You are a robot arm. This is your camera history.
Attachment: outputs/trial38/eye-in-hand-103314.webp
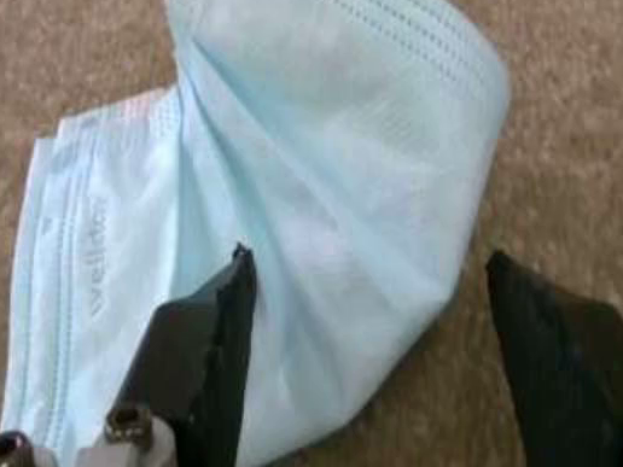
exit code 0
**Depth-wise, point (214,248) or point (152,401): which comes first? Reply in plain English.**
Point (152,401) is nearer the lens.

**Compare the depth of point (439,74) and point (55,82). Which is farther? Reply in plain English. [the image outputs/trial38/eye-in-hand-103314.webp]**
Farther: point (55,82)

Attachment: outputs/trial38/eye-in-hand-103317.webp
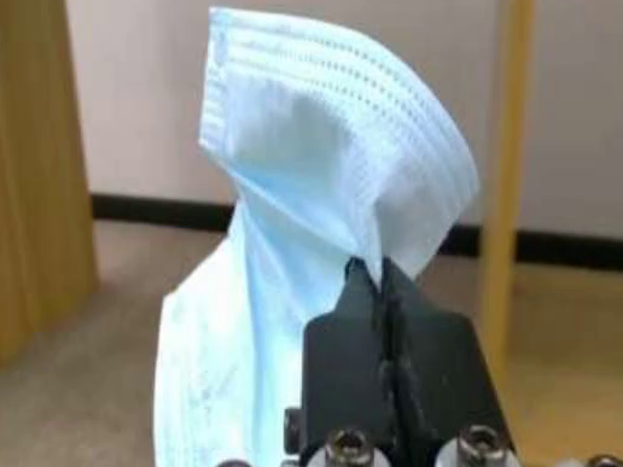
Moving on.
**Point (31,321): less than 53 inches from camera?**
Yes

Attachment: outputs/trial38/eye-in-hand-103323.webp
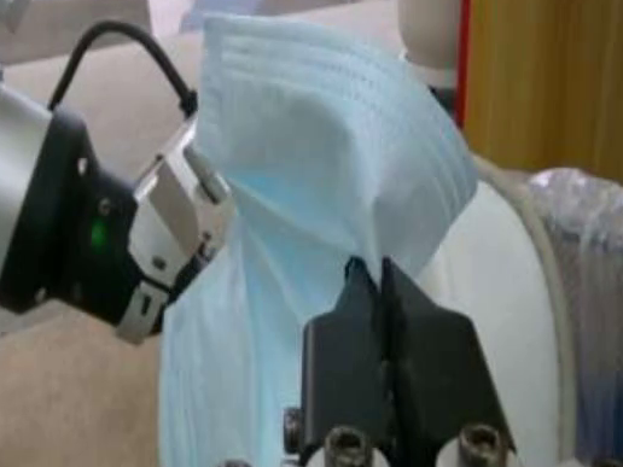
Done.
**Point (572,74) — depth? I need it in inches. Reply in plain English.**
It's 24.9 inches away.

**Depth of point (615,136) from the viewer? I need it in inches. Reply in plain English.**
It's about 27.9 inches away.

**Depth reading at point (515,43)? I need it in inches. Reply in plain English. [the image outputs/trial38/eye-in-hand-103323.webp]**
Around 23.8 inches.

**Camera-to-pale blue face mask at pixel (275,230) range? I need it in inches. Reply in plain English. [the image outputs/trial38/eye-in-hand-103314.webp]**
The pale blue face mask at pixel (275,230) sits about 5.1 inches away.

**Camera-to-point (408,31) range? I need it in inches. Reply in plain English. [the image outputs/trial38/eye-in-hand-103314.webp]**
5.0 inches, roughly.

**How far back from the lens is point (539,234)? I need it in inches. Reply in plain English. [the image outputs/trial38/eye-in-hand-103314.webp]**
5.6 inches or so.

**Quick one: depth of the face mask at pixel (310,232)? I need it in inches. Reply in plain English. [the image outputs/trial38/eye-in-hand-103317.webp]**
6.4 inches from the camera.

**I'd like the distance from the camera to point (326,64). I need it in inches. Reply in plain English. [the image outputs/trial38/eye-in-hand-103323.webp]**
Close to 6.1 inches.

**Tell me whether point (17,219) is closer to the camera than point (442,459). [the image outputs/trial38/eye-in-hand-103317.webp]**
No

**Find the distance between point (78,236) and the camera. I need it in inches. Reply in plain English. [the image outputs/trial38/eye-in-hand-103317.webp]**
Roughly 41.5 inches.

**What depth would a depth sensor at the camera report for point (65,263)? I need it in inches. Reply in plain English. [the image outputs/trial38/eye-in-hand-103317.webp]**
Somewhere near 40.6 inches.

